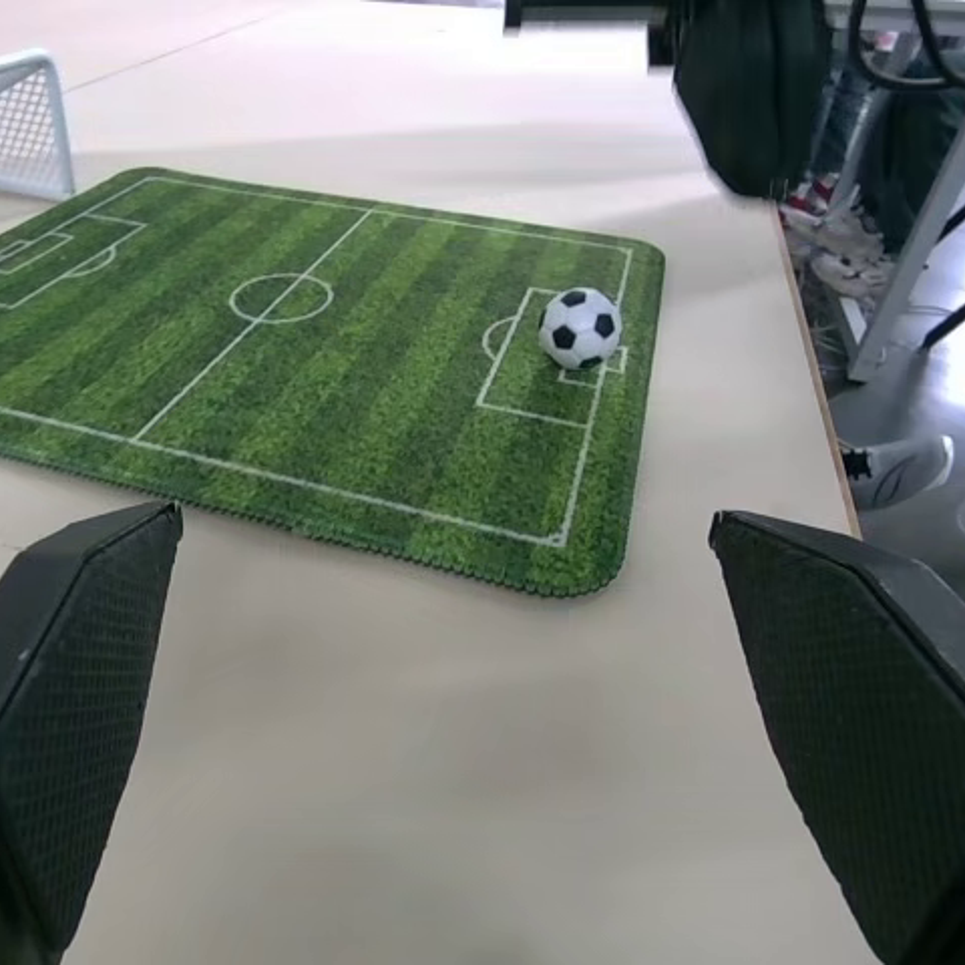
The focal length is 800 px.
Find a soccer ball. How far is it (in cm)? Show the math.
Location: (582, 320)
Endpoints: (539, 328), (620, 328)
Apparent size = 620 - 539 = 81 px
Physical size ~ 2.3 cm
Distance from the camera = focal length * physical size / apparent size = 800 * 2.3 / 81 = 22.7 cm
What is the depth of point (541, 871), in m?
0.118
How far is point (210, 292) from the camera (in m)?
0.263
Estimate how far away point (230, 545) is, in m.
0.174
